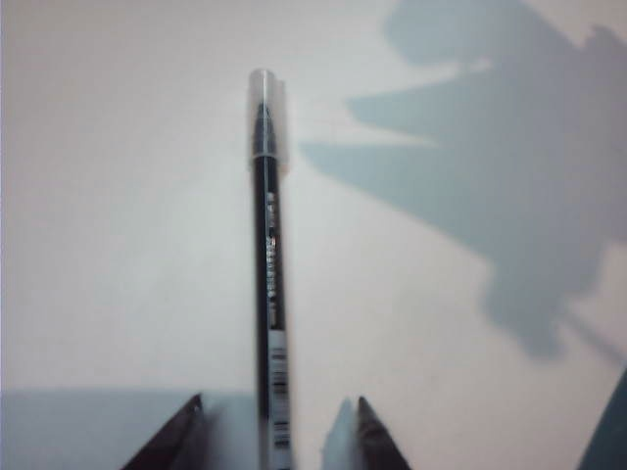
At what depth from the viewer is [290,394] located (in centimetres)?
11.1

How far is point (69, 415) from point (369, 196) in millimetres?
99

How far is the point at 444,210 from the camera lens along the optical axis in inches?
5.54

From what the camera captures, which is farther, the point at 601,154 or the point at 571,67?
the point at 571,67

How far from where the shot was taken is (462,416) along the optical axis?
0.112 metres

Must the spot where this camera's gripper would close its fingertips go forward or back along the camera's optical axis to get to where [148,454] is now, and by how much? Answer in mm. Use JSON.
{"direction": "back", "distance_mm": 18}

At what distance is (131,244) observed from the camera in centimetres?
12.6

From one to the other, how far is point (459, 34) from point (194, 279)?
14.5 cm

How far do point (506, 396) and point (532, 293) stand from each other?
32 mm

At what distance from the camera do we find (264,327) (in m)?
0.115

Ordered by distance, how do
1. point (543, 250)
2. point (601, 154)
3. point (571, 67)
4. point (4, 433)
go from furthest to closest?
point (571, 67) → point (601, 154) → point (543, 250) → point (4, 433)

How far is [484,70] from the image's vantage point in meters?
0.174

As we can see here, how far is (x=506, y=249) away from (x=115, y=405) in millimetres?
115

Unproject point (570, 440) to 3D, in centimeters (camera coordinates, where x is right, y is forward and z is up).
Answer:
(6.2, 11.1, -5.1)

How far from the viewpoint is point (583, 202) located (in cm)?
14.7

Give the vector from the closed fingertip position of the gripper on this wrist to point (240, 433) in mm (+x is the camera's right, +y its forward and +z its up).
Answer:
(-10, 11, -9)

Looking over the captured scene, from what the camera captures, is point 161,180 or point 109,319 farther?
point 161,180

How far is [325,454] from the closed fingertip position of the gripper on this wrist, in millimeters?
20

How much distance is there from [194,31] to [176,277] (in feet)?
0.332

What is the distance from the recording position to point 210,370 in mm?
112

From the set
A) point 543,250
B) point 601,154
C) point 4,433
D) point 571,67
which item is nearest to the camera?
point 4,433

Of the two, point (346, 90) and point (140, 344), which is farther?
point (346, 90)

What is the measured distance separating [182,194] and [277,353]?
0.058 meters

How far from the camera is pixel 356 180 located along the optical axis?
14.3 centimetres

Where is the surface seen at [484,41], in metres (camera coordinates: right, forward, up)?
(0.066, 0.182, 0.079)

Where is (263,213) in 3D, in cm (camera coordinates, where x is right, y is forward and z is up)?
(-1.7, 13.0, 0.6)

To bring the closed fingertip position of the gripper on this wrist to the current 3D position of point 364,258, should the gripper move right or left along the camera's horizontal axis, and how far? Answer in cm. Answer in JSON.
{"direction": "right", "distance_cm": 2.2}
